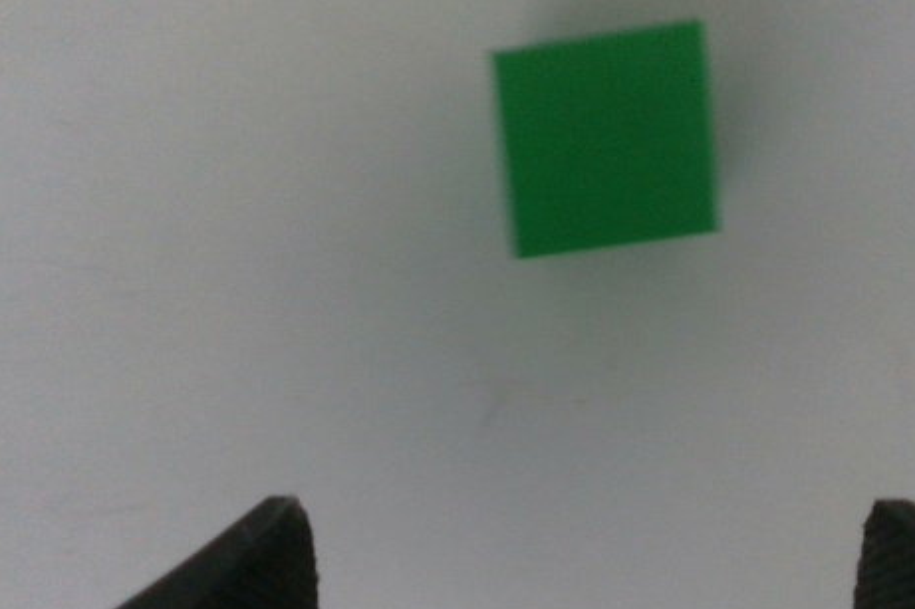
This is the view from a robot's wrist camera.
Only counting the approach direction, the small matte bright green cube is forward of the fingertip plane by 0.107 meters.
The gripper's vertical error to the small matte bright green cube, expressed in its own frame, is 0.051 meters up.
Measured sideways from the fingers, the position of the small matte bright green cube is 0.008 meters to the right.
